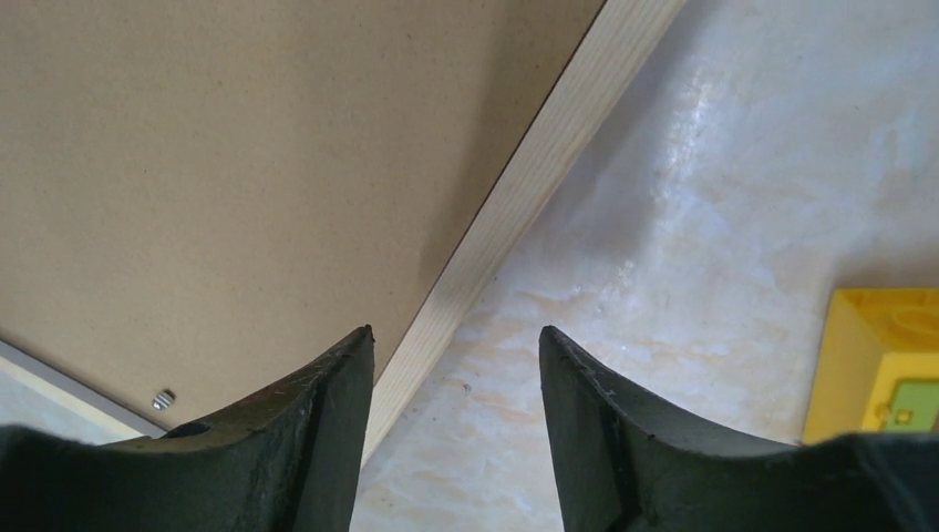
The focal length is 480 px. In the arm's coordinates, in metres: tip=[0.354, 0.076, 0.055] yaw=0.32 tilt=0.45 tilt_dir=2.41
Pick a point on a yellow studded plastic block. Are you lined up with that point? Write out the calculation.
Yellow studded plastic block: pixel (875, 388)
Going straight down, the gripper lands at: (476, 291)
Error right in the picture ≈ 0.117 m
Error up in the picture ≈ -0.001 m
Picture right, in the arm's axes = (cos(yaw), sin(yaw)) = (cos(0.32), sin(0.32)) = (0.949, 0.315)
Picture up, in the arm's axes = (-sin(yaw), cos(yaw)) = (-0.315, 0.949)
Move = error right × picture right + error up × picture up = 0.117 × (0.949, 0.315) + (-0.001) × (-0.315, 0.949) = (0.111, 0.036) m
New position = tip + move = (0.354, 0.076) + (0.111, 0.036) = (0.465, 0.112) m
Distance to move = √(0.111² + 0.036²) = 0.117 m
Lined up (within 0.02 m)? 0.117 ≥ 0.02, so no
